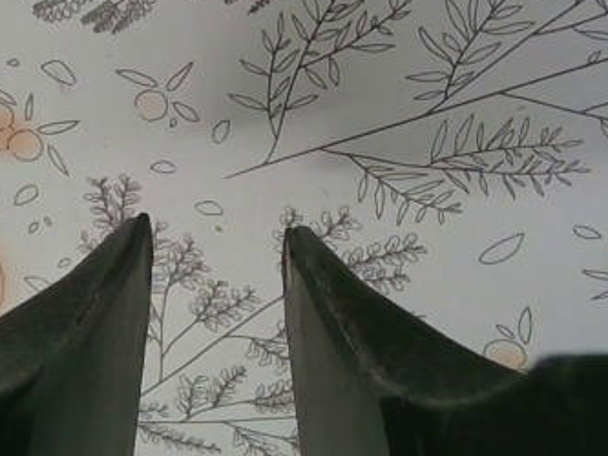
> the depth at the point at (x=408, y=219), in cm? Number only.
17
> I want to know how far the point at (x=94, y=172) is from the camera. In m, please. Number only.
0.18
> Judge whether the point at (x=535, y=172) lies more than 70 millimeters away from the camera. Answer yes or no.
Yes
